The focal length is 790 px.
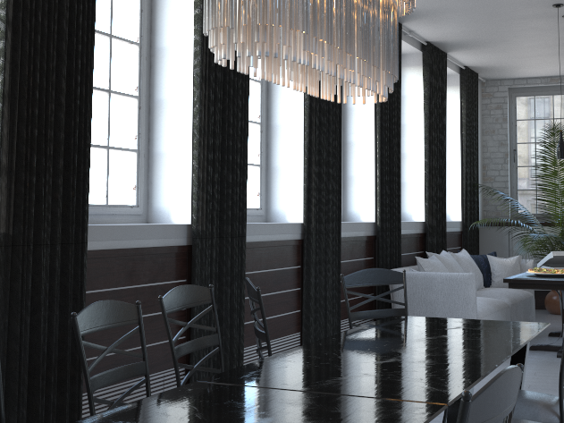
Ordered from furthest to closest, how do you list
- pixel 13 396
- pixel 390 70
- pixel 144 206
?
pixel 144 206, pixel 13 396, pixel 390 70

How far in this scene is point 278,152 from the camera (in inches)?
258

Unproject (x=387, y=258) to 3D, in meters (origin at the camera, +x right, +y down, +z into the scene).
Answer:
(1.04, 0.46, 7.80)

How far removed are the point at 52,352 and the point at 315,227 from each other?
294 centimetres

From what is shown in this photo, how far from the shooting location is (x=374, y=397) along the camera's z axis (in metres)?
2.47

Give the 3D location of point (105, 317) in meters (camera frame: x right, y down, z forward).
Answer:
(-0.63, 0.38, 2.92)

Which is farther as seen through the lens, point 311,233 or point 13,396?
point 311,233

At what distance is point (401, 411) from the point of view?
2.28 metres

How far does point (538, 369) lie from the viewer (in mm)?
6500

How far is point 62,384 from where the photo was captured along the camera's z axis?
13.2ft

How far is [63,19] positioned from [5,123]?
2.07 ft

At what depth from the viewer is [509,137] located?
11.5 meters

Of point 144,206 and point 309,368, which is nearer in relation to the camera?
point 309,368

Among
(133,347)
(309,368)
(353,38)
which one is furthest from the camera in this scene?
(133,347)

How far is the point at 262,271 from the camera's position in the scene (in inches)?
230

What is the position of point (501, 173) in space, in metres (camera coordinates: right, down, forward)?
(3.23, -0.55, 11.42)

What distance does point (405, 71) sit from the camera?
9256 mm

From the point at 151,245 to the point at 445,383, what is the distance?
8.12 ft

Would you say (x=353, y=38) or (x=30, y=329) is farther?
(x=30, y=329)

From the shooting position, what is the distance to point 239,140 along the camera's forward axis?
17.9 feet

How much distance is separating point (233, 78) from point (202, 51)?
0.40 metres

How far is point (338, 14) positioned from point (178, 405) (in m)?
1.26

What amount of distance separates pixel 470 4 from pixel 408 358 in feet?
16.9
